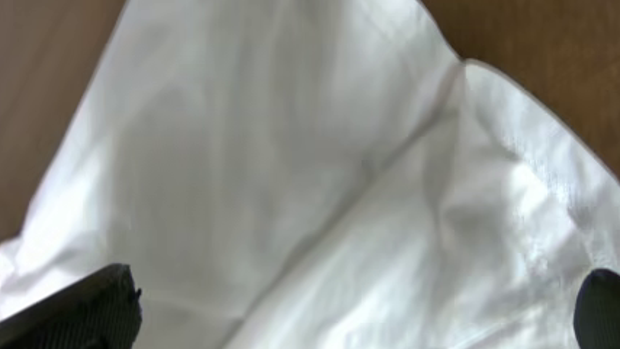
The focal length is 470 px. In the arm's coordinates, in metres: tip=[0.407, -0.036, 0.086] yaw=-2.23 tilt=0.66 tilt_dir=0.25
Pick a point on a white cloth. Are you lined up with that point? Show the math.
White cloth: at (353, 207)
Spot straight below the gripper: (489, 204)
Offset right in the image ≈ -0.059 m
Offset up in the image ≈ -0.009 m
Image right, in the arm's axes = (cos(yaw), sin(yaw)) = (cos(-2.23), sin(-2.23)) = (-0.612, -0.790)
Image up, in the arm's axes = (-sin(yaw), cos(yaw)) = (0.790, -0.612)
Move = offset right · image right + offset up · image up = -0.059 · (-0.612, -0.790) + (-0.009) · (0.790, -0.612) = (0.029, 0.052) m
Target = tip + move = (0.407, -0.036) + (0.029, 0.052) = (0.436, 0.016) m
Distance to move = √(0.029² + 0.052²) = 0.060 m
Lined up (within 0.02 m)? 0.060 ≥ 0.02, so no
